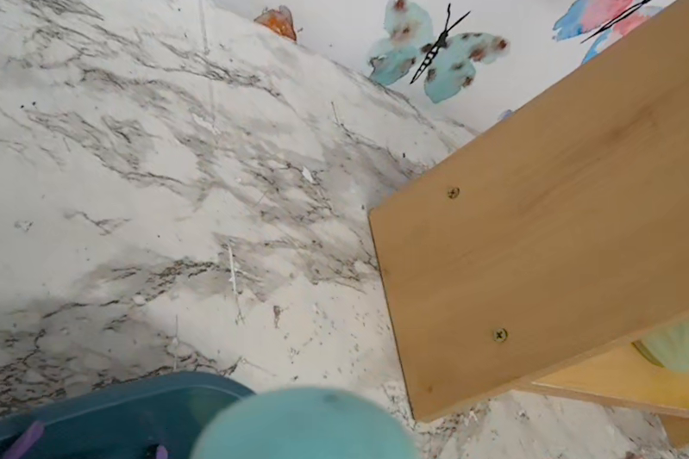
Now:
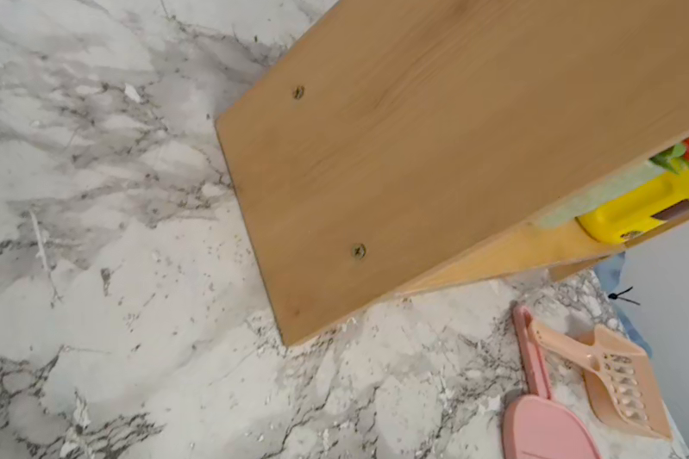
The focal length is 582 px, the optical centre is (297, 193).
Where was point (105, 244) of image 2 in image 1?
[279, 286]
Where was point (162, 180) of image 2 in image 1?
[324, 248]
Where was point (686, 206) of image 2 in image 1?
out of view
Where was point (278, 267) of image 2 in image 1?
[416, 345]
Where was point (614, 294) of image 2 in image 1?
out of view
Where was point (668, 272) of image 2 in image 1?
out of view
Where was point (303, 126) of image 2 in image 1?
[455, 222]
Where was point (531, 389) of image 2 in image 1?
out of view
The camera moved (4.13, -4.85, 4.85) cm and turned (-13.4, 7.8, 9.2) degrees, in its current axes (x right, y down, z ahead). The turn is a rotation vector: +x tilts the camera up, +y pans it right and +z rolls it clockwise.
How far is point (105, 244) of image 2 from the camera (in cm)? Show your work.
Same point in image 1: (279, 286)
Lens distortion: small
Without the rotation = (279, 286) rotated by (13.4, -7.8, -9.2) degrees = (204, 158)
Shift in x = 204 - 105 = 99 px
Pixels from centre = 204 - 297 = -93 px
Depth = (focal length · move right - pixels from centre · move ahead) / shift = (582 · 4.13 - (-93) · 4.85) / 99 = (2403.66 - (-451.05)) / 99 = 2854.71 / 99 = 28.8 cm
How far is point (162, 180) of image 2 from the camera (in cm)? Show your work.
Same point in image 1: (324, 248)
Lens distortion: small
Without the rotation = (324, 248) rotated by (13.4, -7.8, -9.2) degrees = (242, 113)
Shift in x = 242 - 162 = 80 px
Pixels from centre = 242 - 297 = -55 px
Depth = (focal length · move right - pixels from centre · move ahead) / shift = (582 · 4.13 - (-55) · 4.85) / 80 = (2403.66 - (-266.75)) / 80 = 2670.41 / 80 = 33.4 cm
